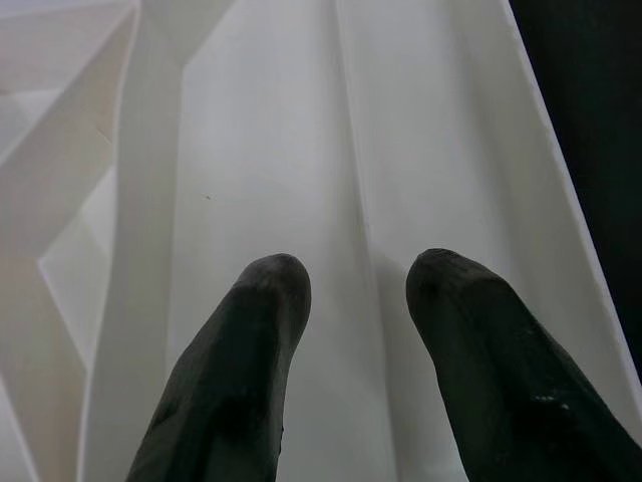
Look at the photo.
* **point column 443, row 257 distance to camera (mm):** 91
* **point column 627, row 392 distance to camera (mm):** 87
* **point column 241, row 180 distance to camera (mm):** 153
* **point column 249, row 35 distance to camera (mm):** 177
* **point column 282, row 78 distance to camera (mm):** 166
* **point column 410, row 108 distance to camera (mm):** 149
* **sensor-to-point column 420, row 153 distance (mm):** 143
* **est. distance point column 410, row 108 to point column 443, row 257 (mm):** 79
